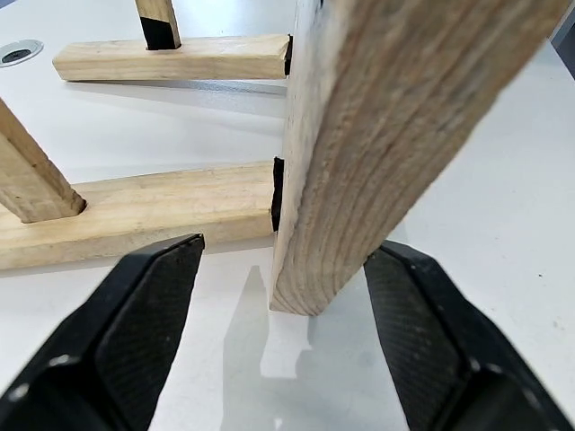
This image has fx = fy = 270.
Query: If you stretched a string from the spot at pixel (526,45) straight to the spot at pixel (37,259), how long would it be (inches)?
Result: roughly 7.8 inches
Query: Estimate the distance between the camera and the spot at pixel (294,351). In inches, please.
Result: Looks like 5.0 inches.
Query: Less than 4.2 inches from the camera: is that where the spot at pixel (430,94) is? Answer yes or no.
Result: Yes.
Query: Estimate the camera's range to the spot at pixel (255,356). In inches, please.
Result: 5.0 inches or so.
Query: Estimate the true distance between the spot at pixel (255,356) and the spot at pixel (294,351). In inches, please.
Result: Roughly 0.7 inches.
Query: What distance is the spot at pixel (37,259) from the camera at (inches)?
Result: Close to 5.6 inches.
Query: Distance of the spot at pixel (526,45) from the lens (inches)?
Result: Maybe 1.5 inches.
